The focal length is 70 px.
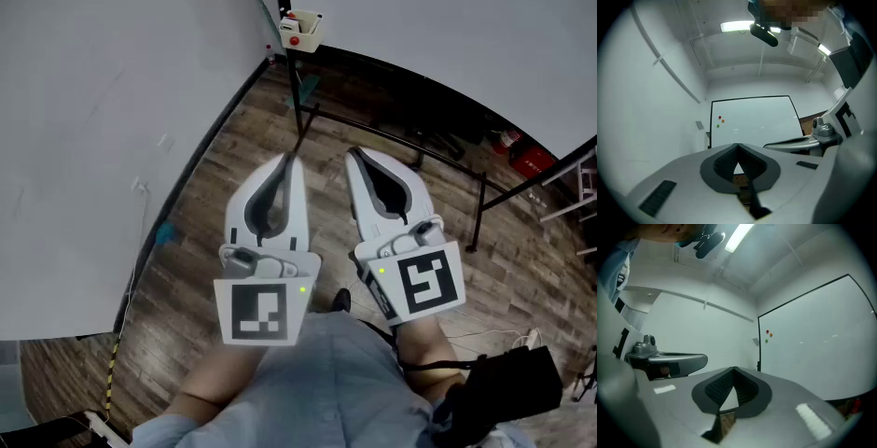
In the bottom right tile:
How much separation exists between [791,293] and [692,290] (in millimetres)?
2079

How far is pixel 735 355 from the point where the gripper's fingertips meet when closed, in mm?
1163

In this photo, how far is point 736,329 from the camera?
1394 millimetres

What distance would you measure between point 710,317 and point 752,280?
5.429 ft

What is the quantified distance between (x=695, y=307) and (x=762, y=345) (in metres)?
1.27

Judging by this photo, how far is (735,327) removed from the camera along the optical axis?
140.3 centimetres

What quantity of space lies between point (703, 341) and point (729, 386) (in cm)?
105.5

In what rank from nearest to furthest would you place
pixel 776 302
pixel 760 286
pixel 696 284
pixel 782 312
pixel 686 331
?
1. pixel 782 312
2. pixel 686 331
3. pixel 696 284
4. pixel 776 302
5. pixel 760 286

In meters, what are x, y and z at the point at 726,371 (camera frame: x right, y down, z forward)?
(-0.016, 0.055, 0.092)

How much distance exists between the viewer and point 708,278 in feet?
4.25

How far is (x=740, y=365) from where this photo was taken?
1.22 meters

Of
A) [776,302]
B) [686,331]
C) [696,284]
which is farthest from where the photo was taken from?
[776,302]

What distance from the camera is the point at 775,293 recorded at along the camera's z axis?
1.41m

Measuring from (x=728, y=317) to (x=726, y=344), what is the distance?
1.886 ft

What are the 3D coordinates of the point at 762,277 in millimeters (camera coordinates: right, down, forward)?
(672, -1524, 1349)

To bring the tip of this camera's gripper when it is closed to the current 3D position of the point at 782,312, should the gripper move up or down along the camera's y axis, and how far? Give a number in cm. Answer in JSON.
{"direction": "up", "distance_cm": 27.9}

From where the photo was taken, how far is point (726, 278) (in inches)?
61.44

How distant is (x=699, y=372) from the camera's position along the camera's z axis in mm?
834

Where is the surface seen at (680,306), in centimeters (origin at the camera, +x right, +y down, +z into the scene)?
(-101.0, -50.7, 90.9)

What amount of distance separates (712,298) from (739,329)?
2.864ft

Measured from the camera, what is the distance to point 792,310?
0.49m

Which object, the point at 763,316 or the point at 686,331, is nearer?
the point at 763,316

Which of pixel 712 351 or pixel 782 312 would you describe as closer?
pixel 782 312

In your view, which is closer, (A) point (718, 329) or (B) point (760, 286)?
(A) point (718, 329)

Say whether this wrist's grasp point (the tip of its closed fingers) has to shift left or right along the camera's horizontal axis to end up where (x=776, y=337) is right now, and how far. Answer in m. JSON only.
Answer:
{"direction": "right", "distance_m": 0.389}

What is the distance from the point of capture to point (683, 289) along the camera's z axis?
941 mm

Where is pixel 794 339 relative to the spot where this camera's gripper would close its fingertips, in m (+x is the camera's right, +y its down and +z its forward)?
(0.478, -0.020, 0.340)
